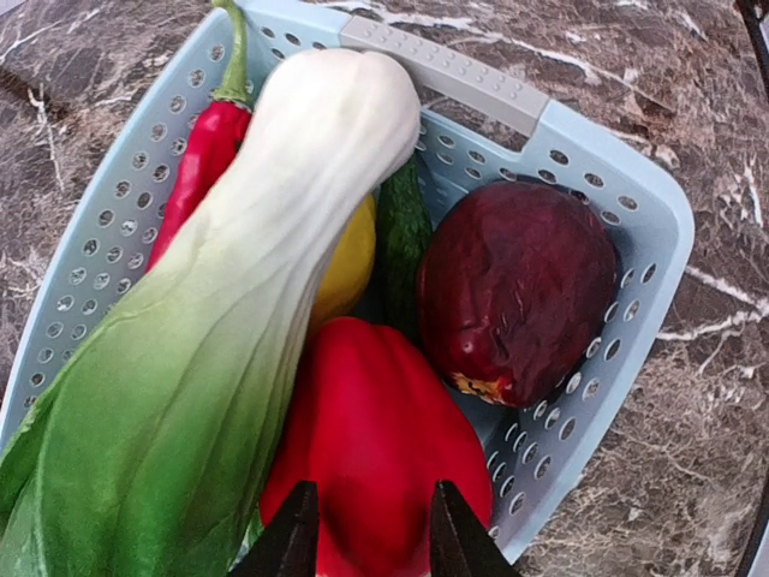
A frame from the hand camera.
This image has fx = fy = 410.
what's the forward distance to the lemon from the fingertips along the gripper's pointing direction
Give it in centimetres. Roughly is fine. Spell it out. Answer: nine centimetres
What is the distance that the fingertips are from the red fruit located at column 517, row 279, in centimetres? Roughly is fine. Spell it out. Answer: seven centimetres
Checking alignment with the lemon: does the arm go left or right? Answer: left
